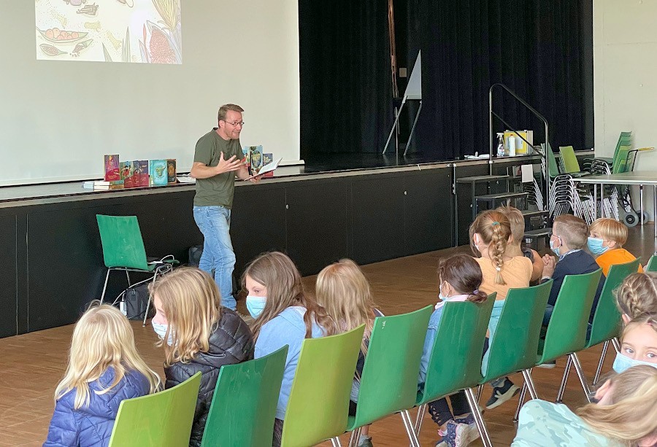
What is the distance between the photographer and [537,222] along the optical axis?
9.83m

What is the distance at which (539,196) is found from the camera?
1145cm

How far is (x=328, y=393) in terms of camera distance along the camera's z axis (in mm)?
2900

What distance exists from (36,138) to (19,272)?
4.65 ft

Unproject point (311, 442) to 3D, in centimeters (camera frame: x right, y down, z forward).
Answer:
(-6, 71, 288)

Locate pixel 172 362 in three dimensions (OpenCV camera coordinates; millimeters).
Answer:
(-495, 441, 2834)

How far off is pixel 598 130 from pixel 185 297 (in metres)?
11.7

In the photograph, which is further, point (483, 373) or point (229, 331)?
point (483, 373)

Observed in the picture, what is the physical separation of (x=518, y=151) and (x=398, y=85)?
241 cm

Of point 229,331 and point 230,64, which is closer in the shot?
point 229,331

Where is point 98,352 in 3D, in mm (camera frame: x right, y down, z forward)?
(-658, 370, 2555)

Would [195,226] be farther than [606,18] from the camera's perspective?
No

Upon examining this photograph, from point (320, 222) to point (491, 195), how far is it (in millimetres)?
2315

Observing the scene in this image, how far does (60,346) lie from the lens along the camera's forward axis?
600 centimetres

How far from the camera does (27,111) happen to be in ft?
23.5

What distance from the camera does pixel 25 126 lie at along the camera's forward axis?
23.5 feet

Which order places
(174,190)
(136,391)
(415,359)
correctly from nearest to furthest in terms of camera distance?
(136,391) → (415,359) → (174,190)

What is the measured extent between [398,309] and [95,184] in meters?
2.56

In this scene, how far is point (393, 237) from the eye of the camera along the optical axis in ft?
31.7

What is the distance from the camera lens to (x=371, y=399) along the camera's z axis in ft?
10.2

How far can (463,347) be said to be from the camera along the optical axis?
347 centimetres

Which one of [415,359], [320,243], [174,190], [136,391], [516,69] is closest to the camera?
[136,391]

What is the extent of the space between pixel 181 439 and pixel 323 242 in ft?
21.0
